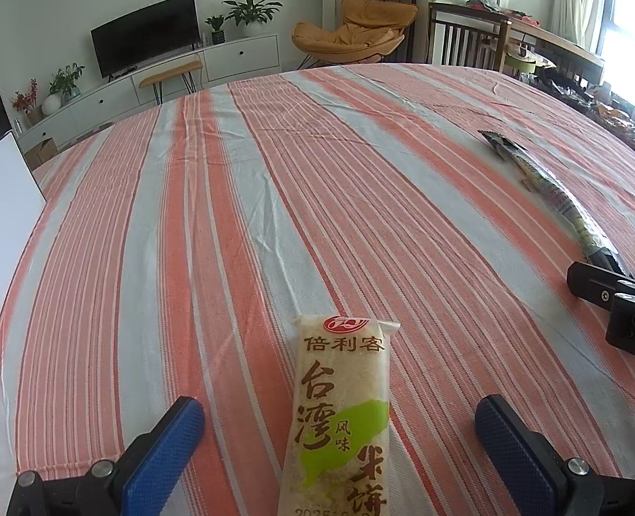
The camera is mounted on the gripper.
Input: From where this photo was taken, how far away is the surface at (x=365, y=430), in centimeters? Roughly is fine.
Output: It's 8 centimeters away.
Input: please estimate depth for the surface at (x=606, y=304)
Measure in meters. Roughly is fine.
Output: That's 0.11 meters.
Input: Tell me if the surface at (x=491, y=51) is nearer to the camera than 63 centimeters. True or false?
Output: false
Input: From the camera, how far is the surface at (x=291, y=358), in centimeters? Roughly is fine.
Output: 12 centimeters or so.
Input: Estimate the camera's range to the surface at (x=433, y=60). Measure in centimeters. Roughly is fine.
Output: That's 195 centimeters.
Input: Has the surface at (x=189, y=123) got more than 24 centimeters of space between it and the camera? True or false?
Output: true
